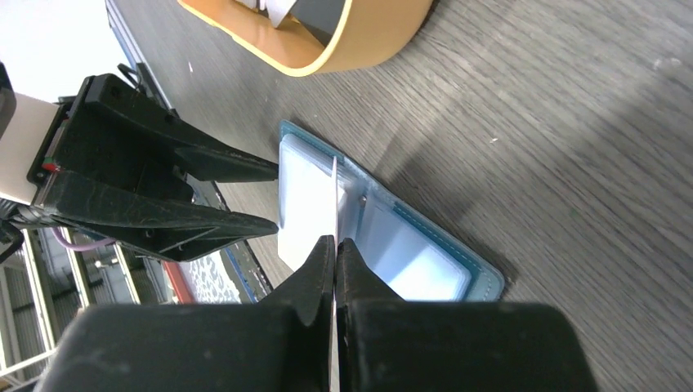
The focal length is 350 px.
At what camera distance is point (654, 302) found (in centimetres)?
9.8

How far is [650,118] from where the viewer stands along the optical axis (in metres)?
0.09

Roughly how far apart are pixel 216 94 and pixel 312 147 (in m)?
0.17

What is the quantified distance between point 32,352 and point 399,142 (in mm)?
4309

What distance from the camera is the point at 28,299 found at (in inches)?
130.15

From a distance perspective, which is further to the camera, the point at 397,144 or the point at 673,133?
the point at 397,144

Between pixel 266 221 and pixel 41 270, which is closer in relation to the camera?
pixel 266 221

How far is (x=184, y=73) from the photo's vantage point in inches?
15.06

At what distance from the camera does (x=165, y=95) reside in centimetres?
47.7

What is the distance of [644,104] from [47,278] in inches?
178.25

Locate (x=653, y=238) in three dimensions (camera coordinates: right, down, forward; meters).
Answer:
(0.084, 0.010, 0.094)

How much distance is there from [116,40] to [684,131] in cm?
80.5

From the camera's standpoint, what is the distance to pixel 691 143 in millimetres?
83

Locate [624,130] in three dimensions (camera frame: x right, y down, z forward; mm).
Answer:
(74, -18, 92)

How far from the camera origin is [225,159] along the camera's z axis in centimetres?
23.5

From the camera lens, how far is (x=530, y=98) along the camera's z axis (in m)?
0.11

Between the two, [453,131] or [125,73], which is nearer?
[453,131]
